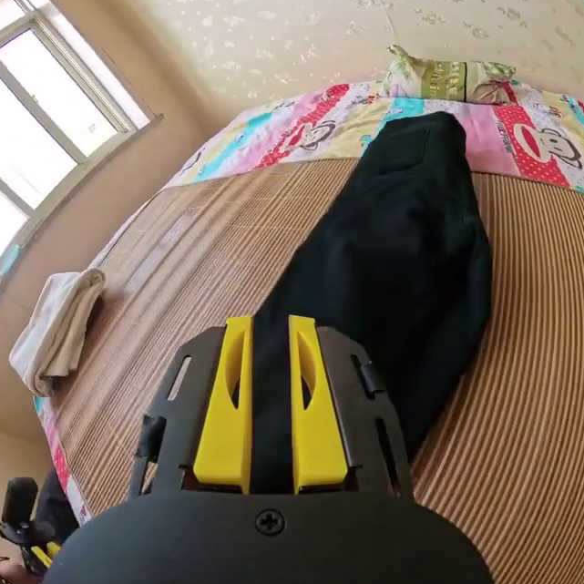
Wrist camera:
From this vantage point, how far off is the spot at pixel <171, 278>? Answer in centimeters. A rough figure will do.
54cm
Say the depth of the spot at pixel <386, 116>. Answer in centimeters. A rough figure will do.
65cm
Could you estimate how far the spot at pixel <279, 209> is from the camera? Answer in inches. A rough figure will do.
21in
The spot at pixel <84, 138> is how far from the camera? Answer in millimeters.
1203mm
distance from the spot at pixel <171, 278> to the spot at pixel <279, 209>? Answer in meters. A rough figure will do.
0.28m
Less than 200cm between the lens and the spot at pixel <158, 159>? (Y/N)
Y
